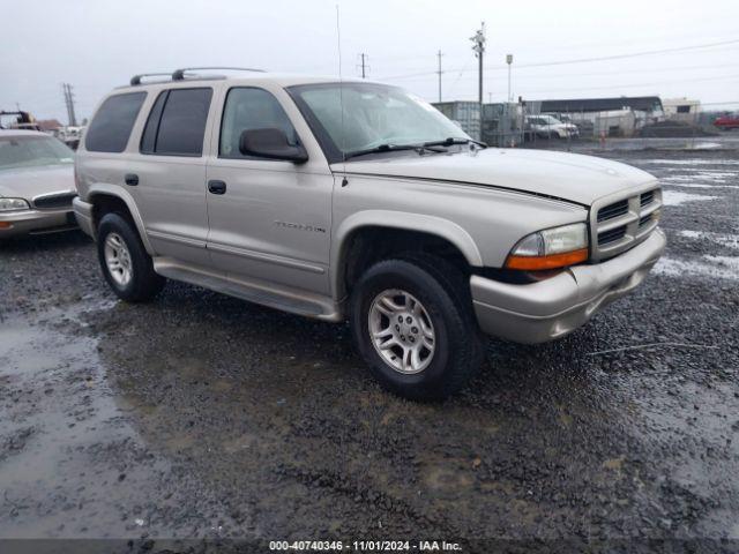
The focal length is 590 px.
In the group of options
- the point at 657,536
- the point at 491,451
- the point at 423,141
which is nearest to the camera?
the point at 657,536

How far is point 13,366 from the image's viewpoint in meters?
4.30

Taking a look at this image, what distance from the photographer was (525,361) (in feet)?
13.0

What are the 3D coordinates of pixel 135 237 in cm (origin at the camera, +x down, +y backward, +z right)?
(-35, -515, -203)

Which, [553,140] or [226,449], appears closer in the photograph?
[226,449]

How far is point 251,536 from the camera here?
8.09 ft

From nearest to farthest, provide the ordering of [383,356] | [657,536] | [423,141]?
[657,536]
[383,356]
[423,141]

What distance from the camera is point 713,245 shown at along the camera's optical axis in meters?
6.93

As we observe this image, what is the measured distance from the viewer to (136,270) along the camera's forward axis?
5.24 metres

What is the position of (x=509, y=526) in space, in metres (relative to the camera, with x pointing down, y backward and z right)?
(1.03, -2.46, 0.58)

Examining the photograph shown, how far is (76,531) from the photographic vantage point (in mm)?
2531

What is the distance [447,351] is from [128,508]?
5.62 ft

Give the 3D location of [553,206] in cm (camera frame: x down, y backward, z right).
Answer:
(-36, -298, 92)

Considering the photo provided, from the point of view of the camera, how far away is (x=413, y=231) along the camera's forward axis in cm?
324

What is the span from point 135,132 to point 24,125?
51.2 feet

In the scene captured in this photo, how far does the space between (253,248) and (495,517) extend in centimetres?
240

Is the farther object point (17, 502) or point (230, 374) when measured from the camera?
point (230, 374)

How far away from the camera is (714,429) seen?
3100 mm

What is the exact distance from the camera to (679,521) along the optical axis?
2449mm

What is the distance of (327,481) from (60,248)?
22.8 ft

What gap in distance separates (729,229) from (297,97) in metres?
6.43

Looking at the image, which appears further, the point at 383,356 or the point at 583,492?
the point at 383,356

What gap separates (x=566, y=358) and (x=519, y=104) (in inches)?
1121
